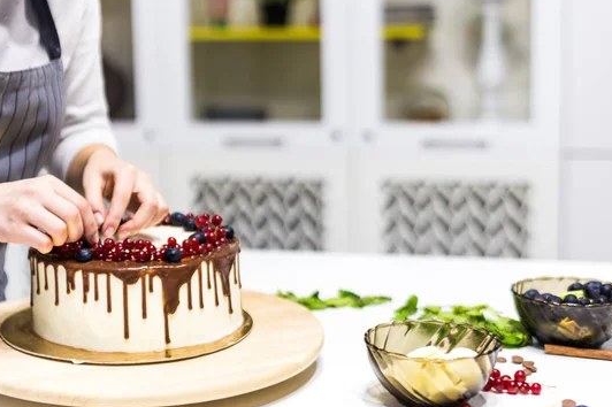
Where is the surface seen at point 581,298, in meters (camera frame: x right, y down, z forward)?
(0.34, 0.12, 1.12)

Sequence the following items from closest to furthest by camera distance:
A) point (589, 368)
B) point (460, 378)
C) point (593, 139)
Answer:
point (460, 378) < point (589, 368) < point (593, 139)

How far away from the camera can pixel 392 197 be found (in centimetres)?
298

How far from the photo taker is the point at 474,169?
287cm

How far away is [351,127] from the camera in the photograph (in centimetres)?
297

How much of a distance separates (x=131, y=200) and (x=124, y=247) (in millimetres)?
241

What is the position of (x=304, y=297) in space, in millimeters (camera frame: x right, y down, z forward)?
(-3, 143, 1381)

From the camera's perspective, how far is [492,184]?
2.87 meters

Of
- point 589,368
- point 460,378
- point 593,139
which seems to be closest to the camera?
point 460,378

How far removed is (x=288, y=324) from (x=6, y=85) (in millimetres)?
530

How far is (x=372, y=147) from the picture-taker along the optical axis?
296cm

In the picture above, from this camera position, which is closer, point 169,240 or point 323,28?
point 169,240

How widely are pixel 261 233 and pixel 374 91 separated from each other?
2.03 ft

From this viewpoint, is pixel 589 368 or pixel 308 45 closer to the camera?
pixel 589 368

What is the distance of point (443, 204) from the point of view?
115 inches

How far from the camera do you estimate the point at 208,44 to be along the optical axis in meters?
3.14

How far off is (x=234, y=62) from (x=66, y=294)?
2189 millimetres

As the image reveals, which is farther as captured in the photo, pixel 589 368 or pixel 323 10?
pixel 323 10

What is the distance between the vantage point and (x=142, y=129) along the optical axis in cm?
311

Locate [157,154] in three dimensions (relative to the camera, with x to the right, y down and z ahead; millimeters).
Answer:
(-511, -168, 3113)

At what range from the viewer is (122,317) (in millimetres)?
1070

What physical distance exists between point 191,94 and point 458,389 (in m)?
2.35

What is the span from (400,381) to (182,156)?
89.1 inches
